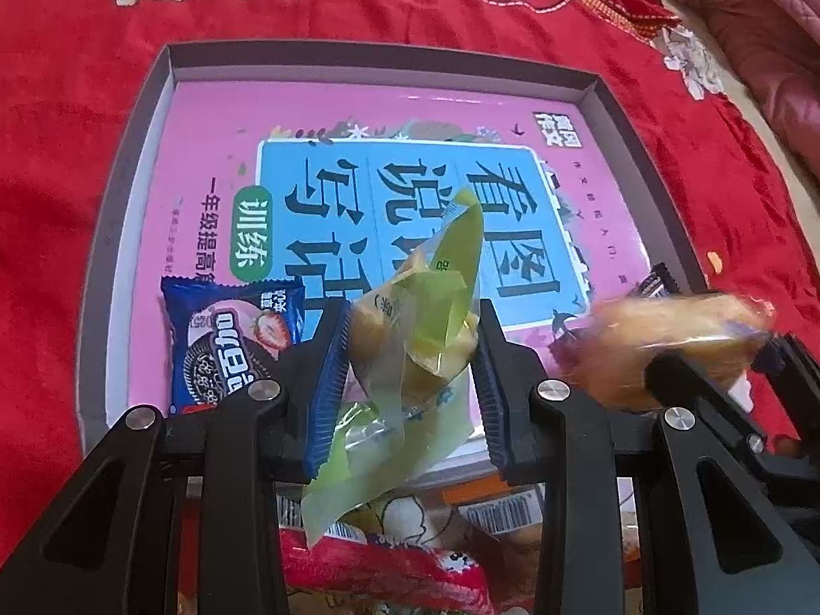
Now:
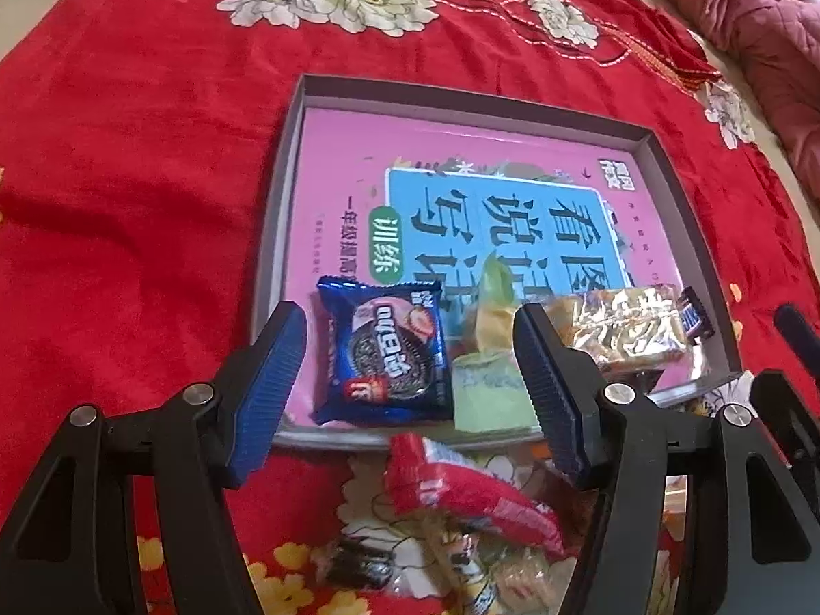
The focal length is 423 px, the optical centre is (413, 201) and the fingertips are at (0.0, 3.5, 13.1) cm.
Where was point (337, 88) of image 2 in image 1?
[209, 55]
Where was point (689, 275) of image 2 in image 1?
[656, 245]
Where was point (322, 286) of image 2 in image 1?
[165, 289]
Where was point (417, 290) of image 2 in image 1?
[270, 290]
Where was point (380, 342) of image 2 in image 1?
[221, 358]
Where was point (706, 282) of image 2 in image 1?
[677, 253]
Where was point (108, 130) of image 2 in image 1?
out of view
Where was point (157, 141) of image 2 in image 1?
[26, 139]
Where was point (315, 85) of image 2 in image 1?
[184, 54]
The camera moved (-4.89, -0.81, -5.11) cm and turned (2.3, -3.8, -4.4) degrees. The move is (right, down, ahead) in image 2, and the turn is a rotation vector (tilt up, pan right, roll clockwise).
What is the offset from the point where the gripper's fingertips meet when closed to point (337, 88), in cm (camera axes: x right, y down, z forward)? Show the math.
In image 1: (209, 55)
Lens distortion: too large to triangulate
Depth: about 28.2 cm
Right of the camera: about -5.3 cm
Down from the camera: about -7.8 cm
From the fingertips = (right, down, depth) - fingertips = (-5.3, -7.8, 28.2) - (0.0, 3.5, 13.1) = (-5.3, -11.3, 15.1) cm
Would the fingertips close on that exact spot? no
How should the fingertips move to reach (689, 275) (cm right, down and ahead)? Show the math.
In image 1: (656, 245)
Lens distortion: too large to triangulate
Depth: about 27.4 cm
Right of the camera: about 21.5 cm
Down from the camera: about 5.7 cm
From the fingertips = (right, down, depth) - fingertips = (21.5, 5.7, 27.4) - (0.0, 3.5, 13.1) = (21.5, 2.2, 14.3) cm
Would the fingertips close on that exact spot? no
